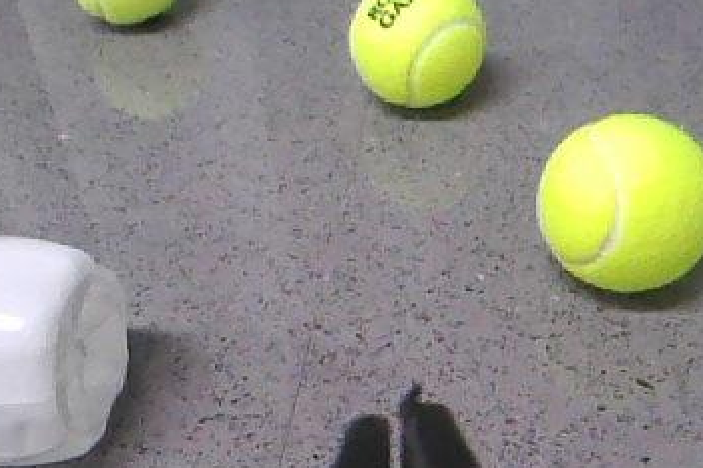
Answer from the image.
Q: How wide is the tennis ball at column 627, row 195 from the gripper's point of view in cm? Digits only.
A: 6.6
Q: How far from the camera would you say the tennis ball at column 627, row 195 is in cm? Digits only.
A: 34.7
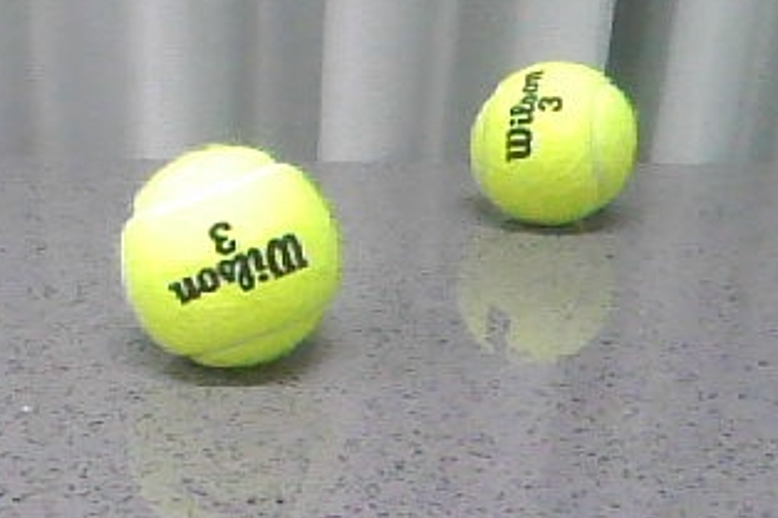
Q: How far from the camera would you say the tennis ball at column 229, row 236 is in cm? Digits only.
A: 35.2
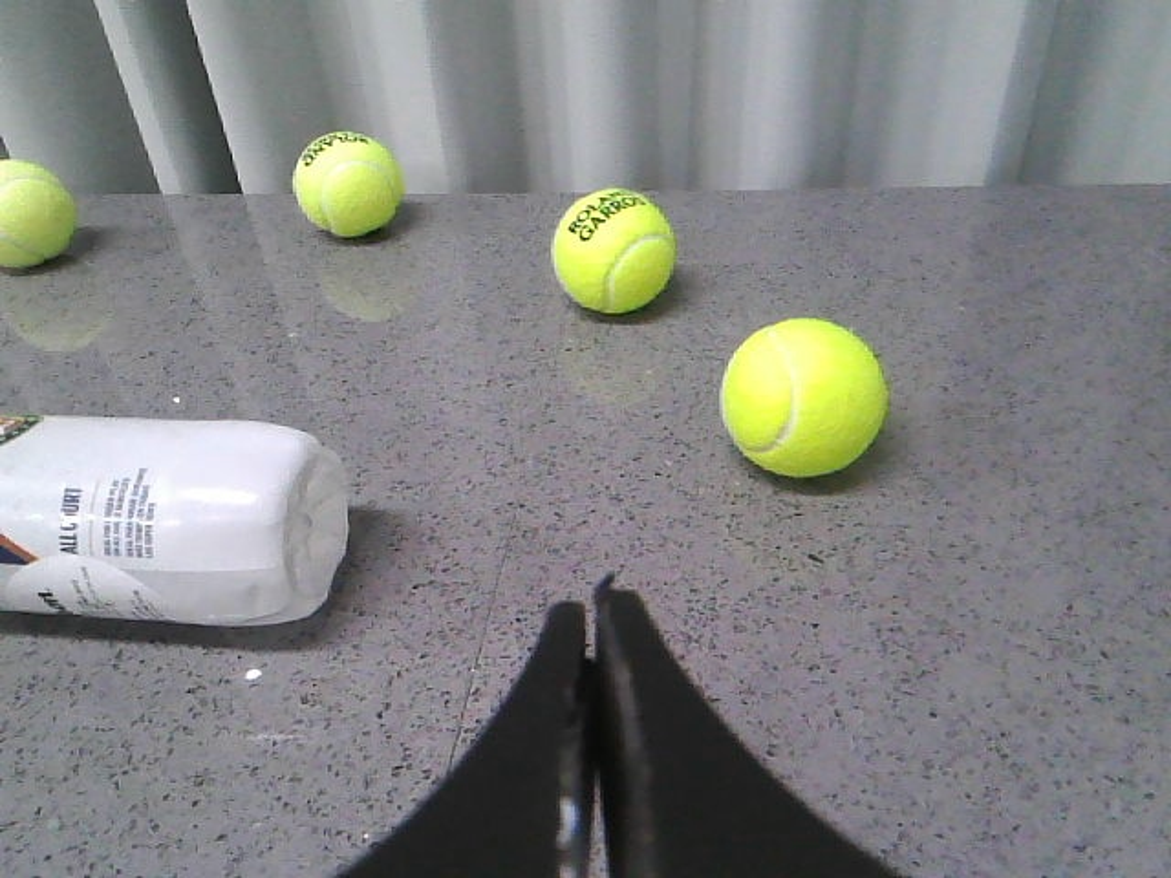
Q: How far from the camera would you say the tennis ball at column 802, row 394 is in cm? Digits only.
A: 35.0
